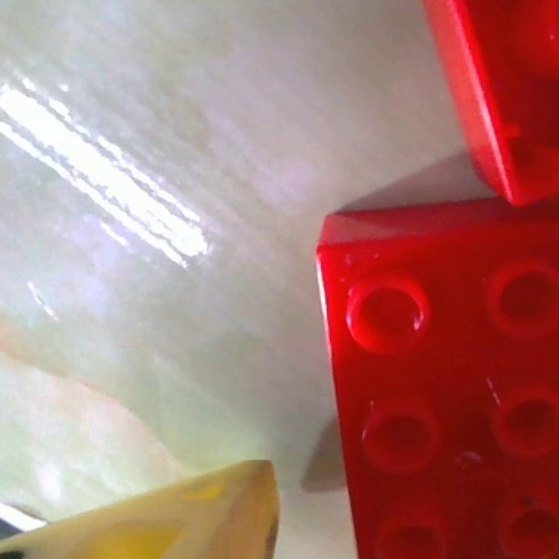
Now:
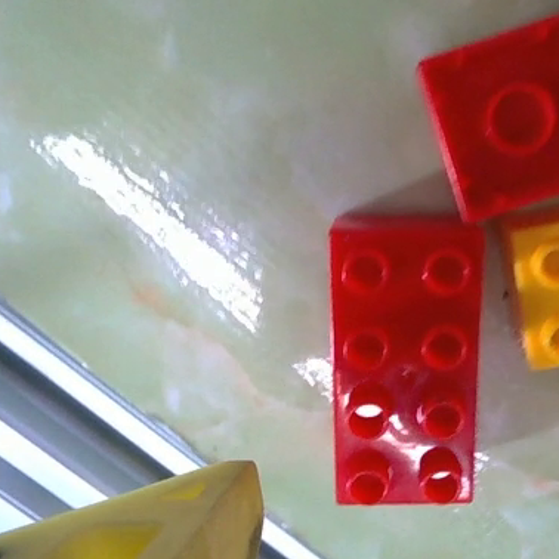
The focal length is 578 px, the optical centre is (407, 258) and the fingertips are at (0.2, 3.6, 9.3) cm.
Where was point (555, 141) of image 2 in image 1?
out of view
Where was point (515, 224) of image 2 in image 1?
out of view
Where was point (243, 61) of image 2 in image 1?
out of view
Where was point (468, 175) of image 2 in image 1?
[511, 120]
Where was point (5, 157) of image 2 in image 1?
out of view
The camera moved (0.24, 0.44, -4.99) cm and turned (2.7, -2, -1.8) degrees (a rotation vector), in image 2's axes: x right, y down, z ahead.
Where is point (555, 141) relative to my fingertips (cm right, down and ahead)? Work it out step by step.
Match in image 1: out of view, so can't triangulate
Depth ≈ 11.2 cm
Right of the camera = (x − centre x) × depth / focal length = (555 − 407) × 11.2 / 578 = 2.9 cm
Down from the camera = (y − centre y) × depth / focal length = (141 − 258) × 11.2 / 578 = -2.3 cm
Offset = (right, down, depth) − fingertips = (2.9, -2.3, 11.2) − (0.2, 3.6, 9.3) = (2.7, -5.9, 1.9) cm
Would the fingertips close on that exact spot? no
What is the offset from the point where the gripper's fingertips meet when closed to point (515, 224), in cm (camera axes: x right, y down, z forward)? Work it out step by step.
Match in image 1: out of view, so can't triangulate
Depth ≈ 12.2 cm
Right of the camera = (x − centre x) × depth / focal length = (515 − 407) × 12.2 / 578 = 2.3 cm
Down from the camera = (y − centre y) × depth / focal length = (224 − 258) × 12.2 / 578 = -0.7 cm
Offset = (right, down, depth) − fingertips = (2.3, -0.7, 12.2) − (0.2, 3.6, 9.3) = (2.1, -4.3, 2.9) cm
Would the fingertips close on that exact spot? no
